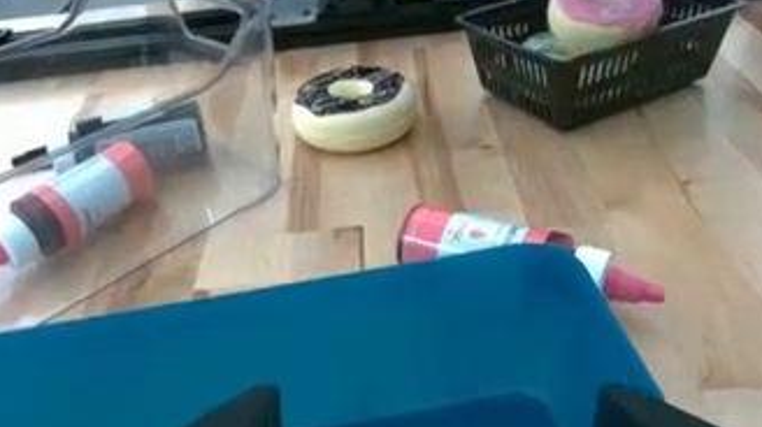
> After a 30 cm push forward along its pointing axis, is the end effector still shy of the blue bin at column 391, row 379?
no
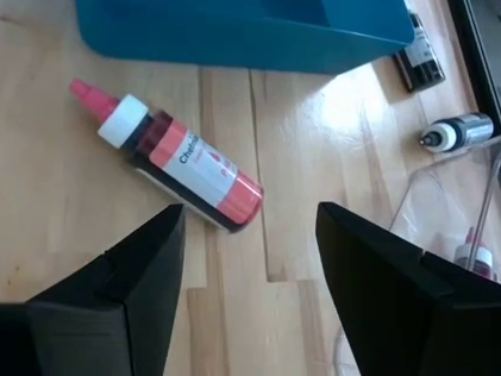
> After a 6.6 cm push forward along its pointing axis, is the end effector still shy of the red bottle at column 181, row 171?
yes
